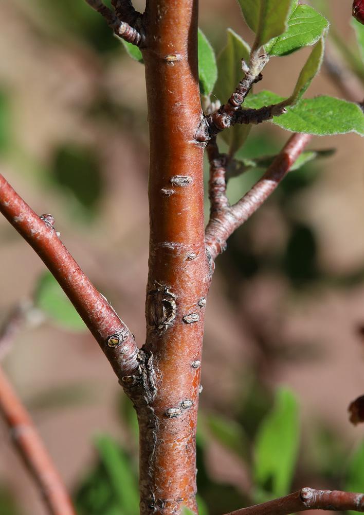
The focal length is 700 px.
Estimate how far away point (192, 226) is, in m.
0.18
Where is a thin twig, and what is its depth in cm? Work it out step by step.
Location: (252, 196)
Opposite edges: (207, 249), (308, 135)
Span in the image = √((308 − 207)² + (249 − 135)²) = 152 px
Physical span ≈ 4.3 cm
Depth = focal length × physical span ÷ span in the image = 700 × 4.3 ÷ 152 = 19.8 cm
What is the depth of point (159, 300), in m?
0.18
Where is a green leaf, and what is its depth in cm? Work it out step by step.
Location: (231, 83)
Opposite edges: (230, 29), (232, 153)
Span in the image = √((232 − 230)² + (153 − 29)²) = 124 px
Physical span ≈ 3.6 cm
Depth = focal length × physical span ÷ span in the image = 700 × 3.6 ÷ 124 = 20.3 cm
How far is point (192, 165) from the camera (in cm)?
17.2
